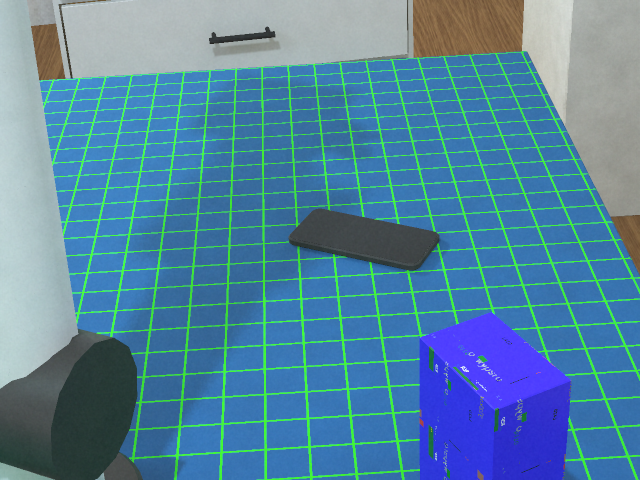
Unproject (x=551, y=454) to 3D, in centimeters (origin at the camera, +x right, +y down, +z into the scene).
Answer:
(15.7, 14.6, 81.5)

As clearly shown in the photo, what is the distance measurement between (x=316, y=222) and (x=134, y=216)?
0.211 meters

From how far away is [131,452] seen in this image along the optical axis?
100.9cm

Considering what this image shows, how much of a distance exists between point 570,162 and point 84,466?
777 mm

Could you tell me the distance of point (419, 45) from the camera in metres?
3.568

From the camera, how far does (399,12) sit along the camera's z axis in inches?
84.95

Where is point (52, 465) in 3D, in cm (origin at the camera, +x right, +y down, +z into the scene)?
(-18.0, 15.2, 80.6)

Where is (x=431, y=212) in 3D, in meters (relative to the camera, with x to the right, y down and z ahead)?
(0.124, -0.030, 1.329)

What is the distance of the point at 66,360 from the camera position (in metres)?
0.808

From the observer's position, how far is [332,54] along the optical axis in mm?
2178

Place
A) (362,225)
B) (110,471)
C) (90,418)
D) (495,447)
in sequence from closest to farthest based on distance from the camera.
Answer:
1. (495,447)
2. (90,418)
3. (110,471)
4. (362,225)

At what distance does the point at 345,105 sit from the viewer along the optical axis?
5.179ft

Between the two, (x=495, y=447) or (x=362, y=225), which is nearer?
(x=495, y=447)

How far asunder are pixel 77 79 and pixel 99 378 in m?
0.934

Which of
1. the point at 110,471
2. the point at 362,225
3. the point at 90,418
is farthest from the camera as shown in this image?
the point at 362,225

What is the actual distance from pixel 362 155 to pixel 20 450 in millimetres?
734

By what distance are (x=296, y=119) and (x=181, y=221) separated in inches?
11.02

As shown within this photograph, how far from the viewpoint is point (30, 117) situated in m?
0.740

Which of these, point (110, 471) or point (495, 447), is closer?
point (495, 447)

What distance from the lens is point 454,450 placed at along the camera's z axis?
83.7 cm

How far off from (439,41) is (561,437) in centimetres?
287.6

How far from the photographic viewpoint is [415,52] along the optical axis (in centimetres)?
352.4

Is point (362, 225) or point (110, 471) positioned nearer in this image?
point (110, 471)
